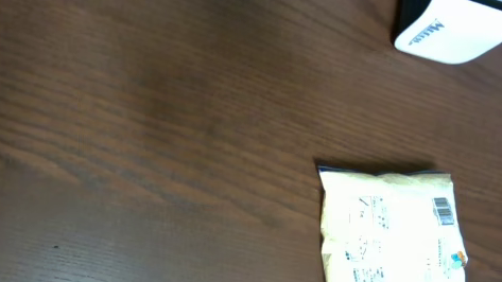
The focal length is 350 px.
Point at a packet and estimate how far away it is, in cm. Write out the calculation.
Position in the image: (394, 249)
Edges: (325, 274), (464, 271)
Span in the image = √((464 - 325)² + (274 - 271)²) = 139 px
Real span ≈ 11.8 cm
Distance = focal length × real span / span in the image = 350 × 11.8 / 139 = 29.7 cm
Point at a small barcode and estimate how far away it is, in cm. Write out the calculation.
Position in the image: (443, 207)
Edges: (440, 198), (447, 224)
Span in the image = √((447 - 440)² + (224 - 198)²) = 27 px
Real span ≈ 2.4 cm
Distance = focal length × real span / span in the image = 350 × 2.4 / 27 = 31.1 cm
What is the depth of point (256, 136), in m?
0.31
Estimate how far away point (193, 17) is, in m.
0.30
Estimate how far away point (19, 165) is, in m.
0.27
